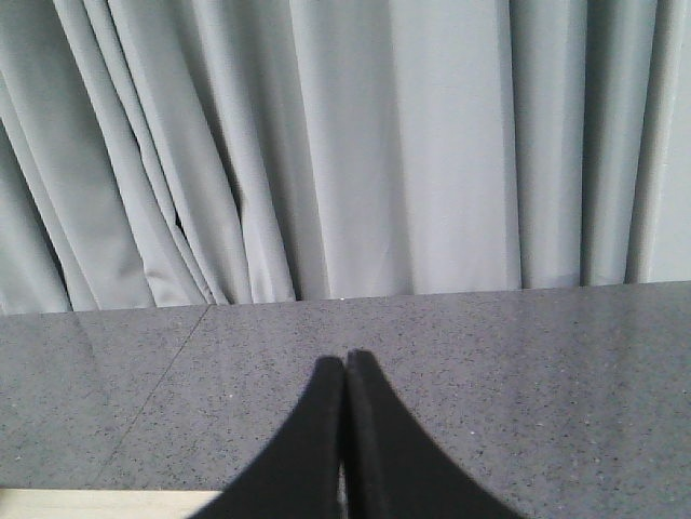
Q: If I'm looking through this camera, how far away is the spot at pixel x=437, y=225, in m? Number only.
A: 0.671
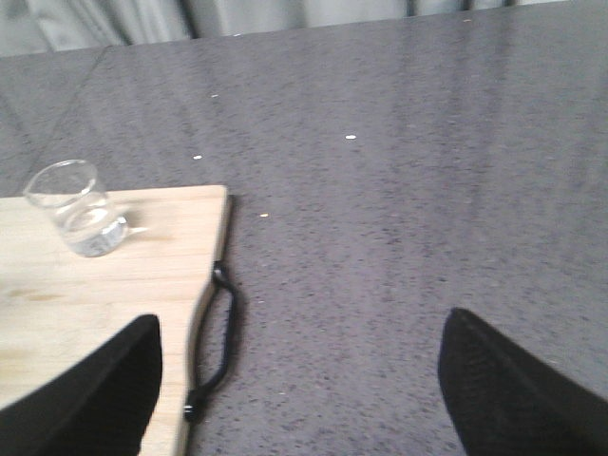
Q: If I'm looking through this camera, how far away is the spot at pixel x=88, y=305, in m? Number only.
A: 0.333
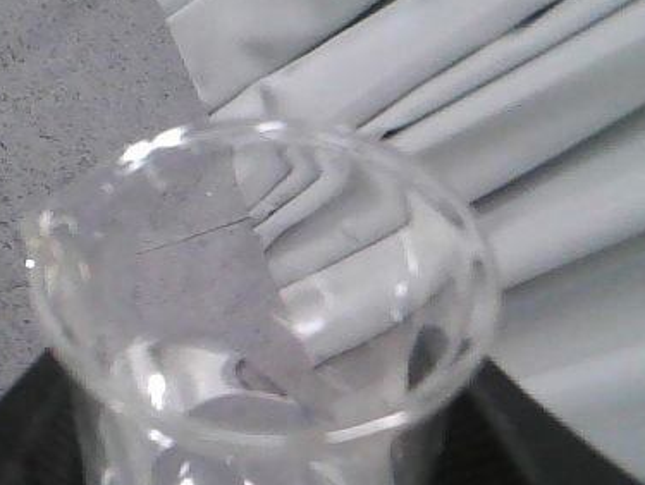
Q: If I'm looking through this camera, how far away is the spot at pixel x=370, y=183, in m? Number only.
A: 0.123
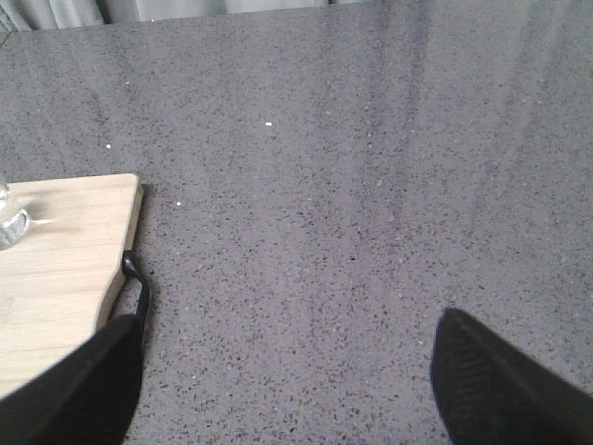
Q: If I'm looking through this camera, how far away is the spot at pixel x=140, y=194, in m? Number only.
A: 0.409
